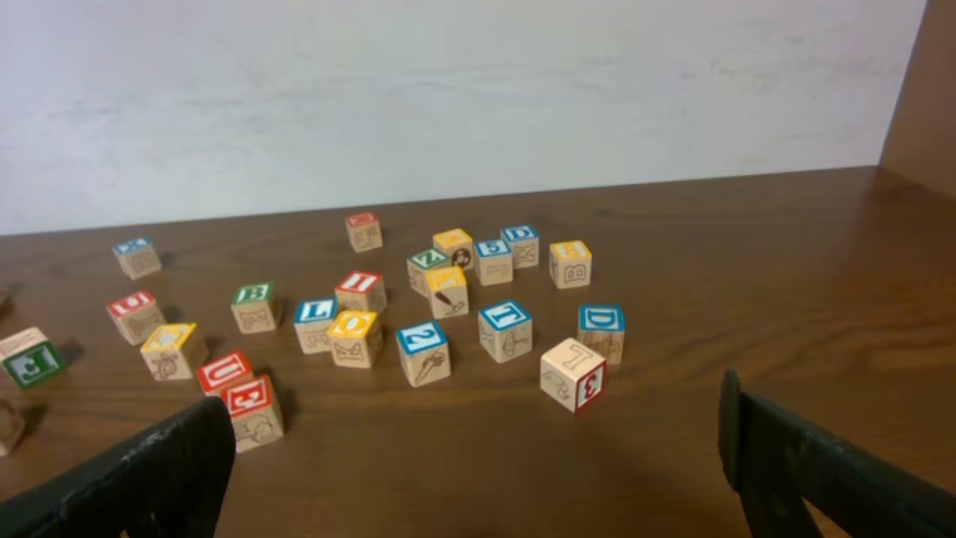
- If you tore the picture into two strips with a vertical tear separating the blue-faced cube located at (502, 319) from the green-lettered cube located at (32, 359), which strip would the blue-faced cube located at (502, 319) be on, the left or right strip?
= right
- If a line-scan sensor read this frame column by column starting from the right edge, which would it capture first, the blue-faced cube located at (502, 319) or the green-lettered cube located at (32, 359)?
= the blue-faced cube
